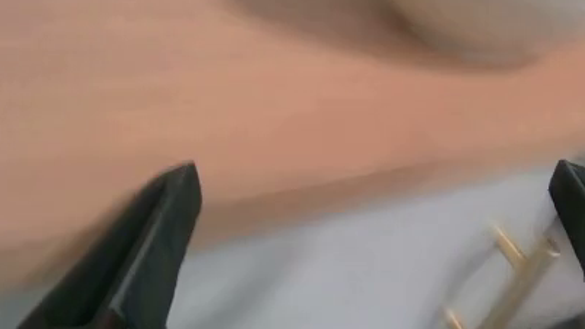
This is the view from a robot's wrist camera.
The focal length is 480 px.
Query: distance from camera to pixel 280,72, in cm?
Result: I'd say 22.3 centimetres.
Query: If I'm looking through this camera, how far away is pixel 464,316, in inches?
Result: 13.8 inches.
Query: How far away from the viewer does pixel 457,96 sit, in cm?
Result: I'd estimate 22.2 centimetres.
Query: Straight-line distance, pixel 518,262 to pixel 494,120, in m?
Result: Roughly 0.143 metres.
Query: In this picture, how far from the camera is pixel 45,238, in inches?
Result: I'd say 5.7 inches.
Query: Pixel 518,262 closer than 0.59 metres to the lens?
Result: Yes
